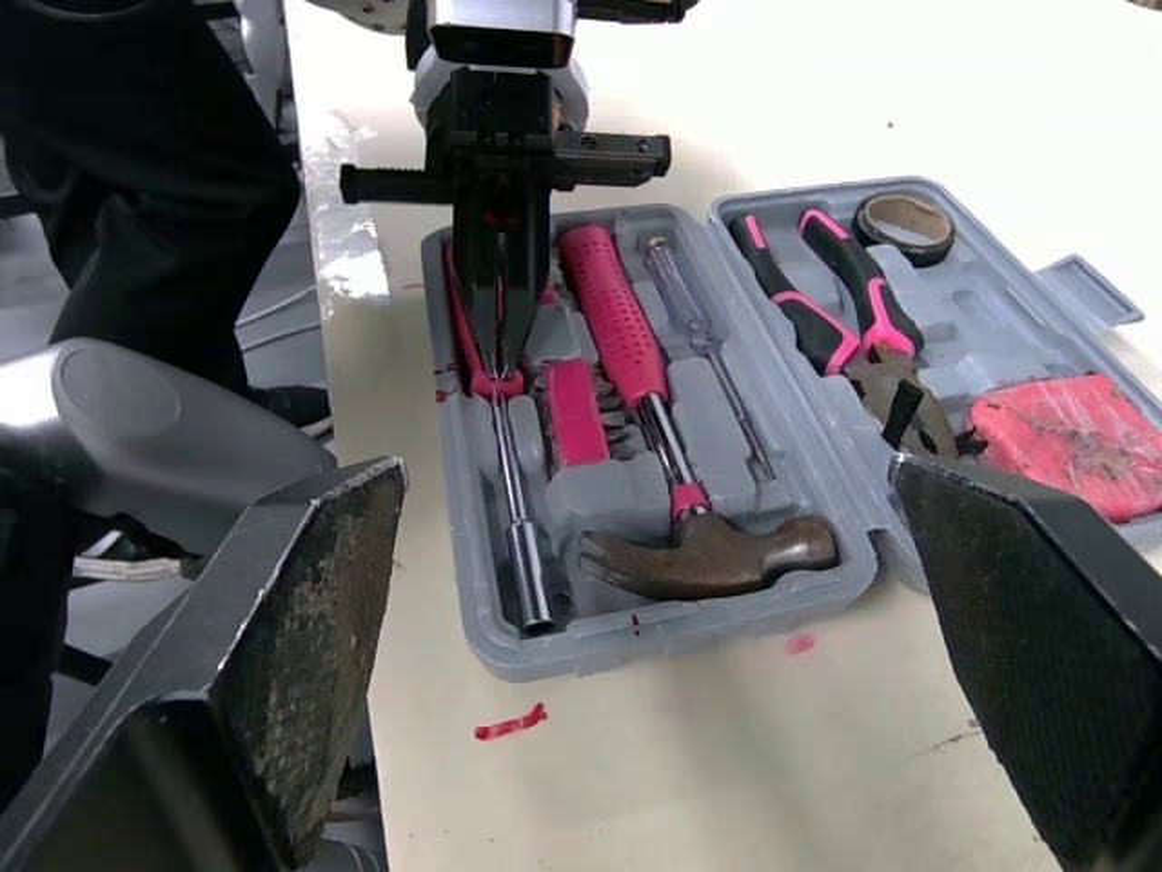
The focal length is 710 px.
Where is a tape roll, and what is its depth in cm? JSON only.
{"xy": [903, 220], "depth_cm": 32.1}
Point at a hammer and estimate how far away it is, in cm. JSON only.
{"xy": [707, 556], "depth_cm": 20.4}
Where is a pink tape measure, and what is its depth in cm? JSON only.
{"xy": [1073, 447], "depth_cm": 22.6}
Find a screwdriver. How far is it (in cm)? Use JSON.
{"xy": [699, 346], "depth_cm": 26.9}
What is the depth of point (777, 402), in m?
0.246
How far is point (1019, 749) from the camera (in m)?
0.074
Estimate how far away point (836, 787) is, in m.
0.187
